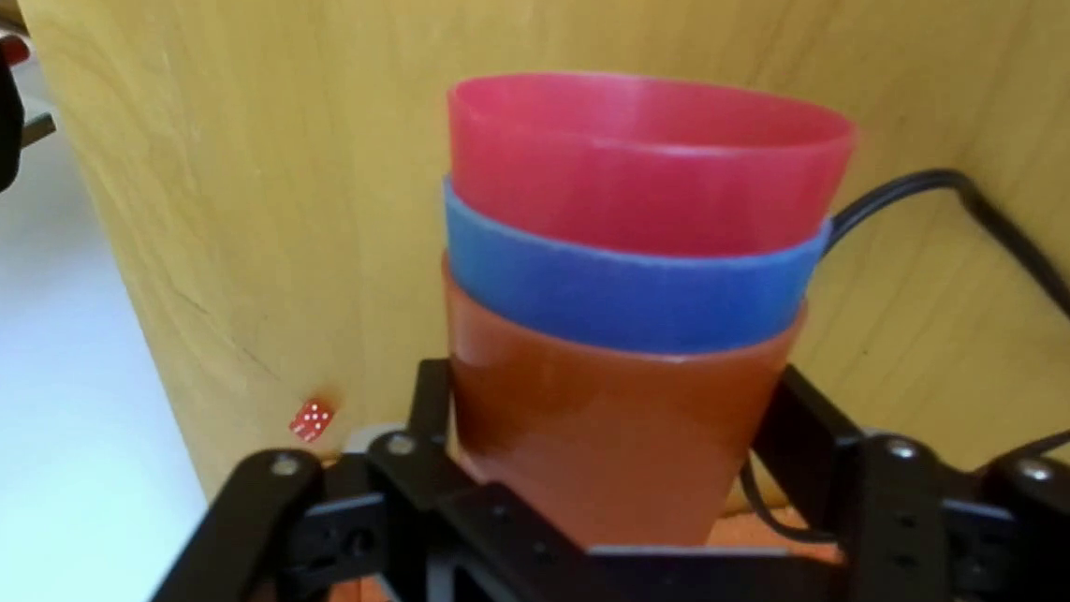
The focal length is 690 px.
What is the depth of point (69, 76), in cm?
28.2
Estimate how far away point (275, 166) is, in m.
0.272
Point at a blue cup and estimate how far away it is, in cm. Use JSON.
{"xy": [630, 294], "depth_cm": 11.1}
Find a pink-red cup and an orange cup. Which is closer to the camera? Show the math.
Pink-red cup: at (630, 196), depth: about 10.3 cm
Orange cup: at (611, 434), depth: about 12.7 cm
Depths: 10.3 < 12.7
Answer: pink-red cup
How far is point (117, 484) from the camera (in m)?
0.693
